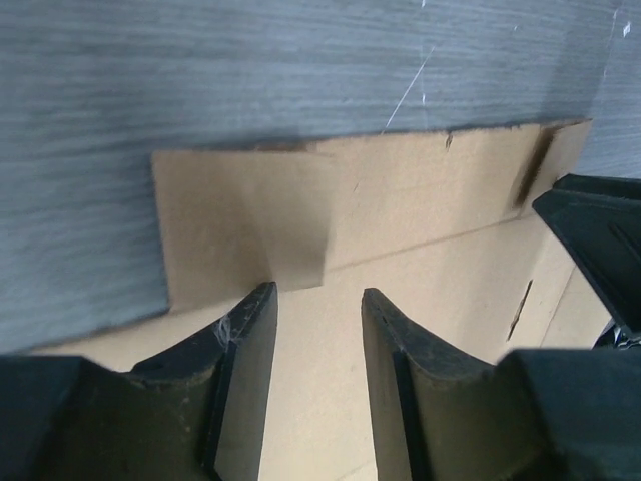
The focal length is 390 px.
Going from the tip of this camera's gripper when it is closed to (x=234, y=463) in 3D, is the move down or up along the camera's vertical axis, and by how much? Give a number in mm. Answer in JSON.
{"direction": "down", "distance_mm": 29}

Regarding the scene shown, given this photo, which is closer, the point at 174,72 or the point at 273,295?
the point at 174,72

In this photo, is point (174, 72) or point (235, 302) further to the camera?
point (235, 302)

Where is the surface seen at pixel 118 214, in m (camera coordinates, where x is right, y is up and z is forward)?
(-0.061, 0.008, 0.118)

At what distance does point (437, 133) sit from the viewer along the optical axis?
0.173 metres

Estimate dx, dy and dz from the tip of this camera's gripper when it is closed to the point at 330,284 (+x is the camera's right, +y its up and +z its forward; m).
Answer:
(0.006, -0.002, 0.031)

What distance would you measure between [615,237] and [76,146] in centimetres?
22.3

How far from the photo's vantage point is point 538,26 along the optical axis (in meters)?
0.177

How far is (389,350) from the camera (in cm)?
8.5

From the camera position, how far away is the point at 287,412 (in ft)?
0.684

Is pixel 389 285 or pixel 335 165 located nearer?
pixel 335 165

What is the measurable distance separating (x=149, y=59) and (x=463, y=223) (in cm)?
17.1

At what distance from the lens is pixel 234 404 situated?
7.9 centimetres

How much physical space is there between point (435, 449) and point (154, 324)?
0.371 ft

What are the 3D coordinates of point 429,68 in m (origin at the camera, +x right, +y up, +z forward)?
(0.043, 0.069, 0.155)

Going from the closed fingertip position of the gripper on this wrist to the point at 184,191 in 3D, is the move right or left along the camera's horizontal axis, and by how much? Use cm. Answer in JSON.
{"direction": "left", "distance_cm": 4.1}

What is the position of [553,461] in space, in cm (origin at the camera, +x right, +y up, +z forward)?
(1.9, -1.8, 3.2)

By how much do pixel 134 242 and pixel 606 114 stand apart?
28.1 centimetres

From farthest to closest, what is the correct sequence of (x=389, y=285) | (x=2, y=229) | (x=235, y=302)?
1. (x=389, y=285)
2. (x=235, y=302)
3. (x=2, y=229)

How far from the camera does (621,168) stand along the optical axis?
11.53 inches

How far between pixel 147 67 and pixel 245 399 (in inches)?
3.53

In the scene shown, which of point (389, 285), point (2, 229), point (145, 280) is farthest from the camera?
point (389, 285)

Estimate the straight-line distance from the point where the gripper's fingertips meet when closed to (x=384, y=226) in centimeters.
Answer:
5.1

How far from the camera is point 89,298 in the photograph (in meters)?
0.125

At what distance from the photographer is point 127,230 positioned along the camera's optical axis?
0.122 metres

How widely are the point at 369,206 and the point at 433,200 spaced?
0.040 m

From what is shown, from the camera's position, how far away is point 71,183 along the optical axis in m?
0.108
